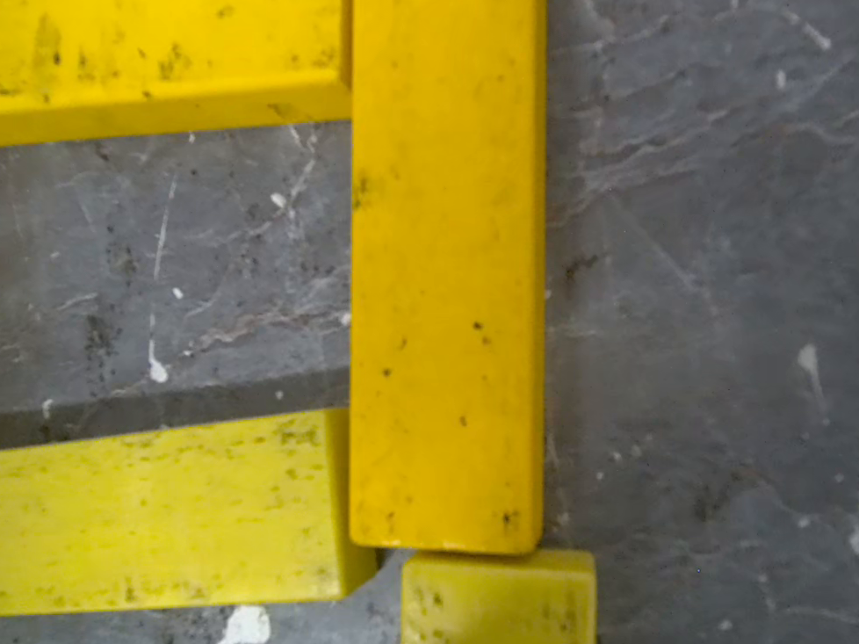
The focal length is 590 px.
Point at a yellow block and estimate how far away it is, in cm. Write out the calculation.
Pixel: (448, 80)
Edge pixels: (353, 228), (543, 229)
Size in pixels = √((543 - 353)² + (229 - 228)²) = 190 px
Actual size ≈ 2.9 cm
Depth = focal length · actual size / size in pixels = 590 · 2.9 / 190 = 9.0 cm
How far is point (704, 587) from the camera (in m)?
0.09
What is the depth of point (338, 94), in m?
0.10
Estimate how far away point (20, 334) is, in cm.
12.3
